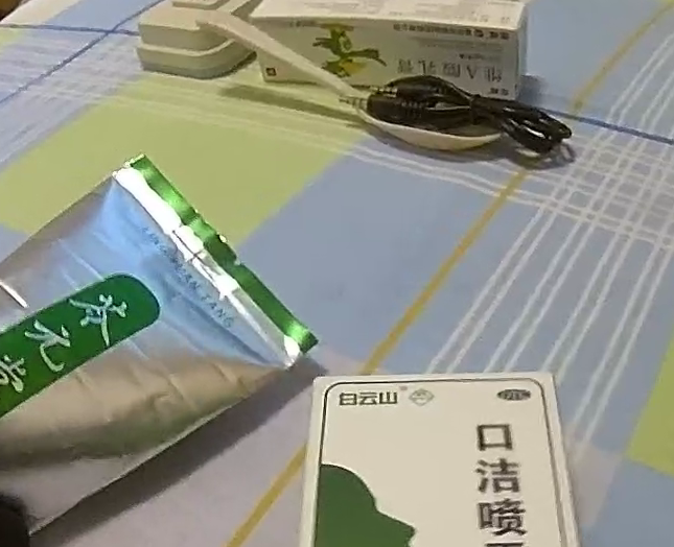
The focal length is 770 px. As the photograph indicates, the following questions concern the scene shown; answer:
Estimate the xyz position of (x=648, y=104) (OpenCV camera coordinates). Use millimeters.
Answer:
(138, -83, 335)

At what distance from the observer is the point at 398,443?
0.147 meters

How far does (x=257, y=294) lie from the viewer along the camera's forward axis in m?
0.220

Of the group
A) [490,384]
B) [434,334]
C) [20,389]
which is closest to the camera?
[490,384]

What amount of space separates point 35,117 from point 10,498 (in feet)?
0.860

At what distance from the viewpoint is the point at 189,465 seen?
20.2 centimetres

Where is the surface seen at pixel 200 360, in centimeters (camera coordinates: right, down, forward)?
(-3.5, 2.2, 20.1)

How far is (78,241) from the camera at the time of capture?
0.210 meters

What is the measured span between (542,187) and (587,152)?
0.034 metres

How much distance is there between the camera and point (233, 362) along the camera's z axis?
0.671 feet

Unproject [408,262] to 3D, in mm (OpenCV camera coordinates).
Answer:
(23, -4, 260)

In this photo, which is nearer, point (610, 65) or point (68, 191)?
point (68, 191)

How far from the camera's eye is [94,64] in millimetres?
425

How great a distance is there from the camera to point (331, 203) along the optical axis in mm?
290

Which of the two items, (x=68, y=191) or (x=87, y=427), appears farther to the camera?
(x=68, y=191)

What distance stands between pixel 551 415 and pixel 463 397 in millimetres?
18

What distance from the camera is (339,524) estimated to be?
134 mm

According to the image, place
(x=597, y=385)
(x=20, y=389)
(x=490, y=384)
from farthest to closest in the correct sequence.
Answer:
(x=597, y=385) > (x=20, y=389) > (x=490, y=384)

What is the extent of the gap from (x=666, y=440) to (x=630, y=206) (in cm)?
11.1

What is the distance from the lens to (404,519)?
0.133 metres

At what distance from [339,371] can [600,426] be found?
75 millimetres

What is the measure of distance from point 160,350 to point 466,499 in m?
0.095
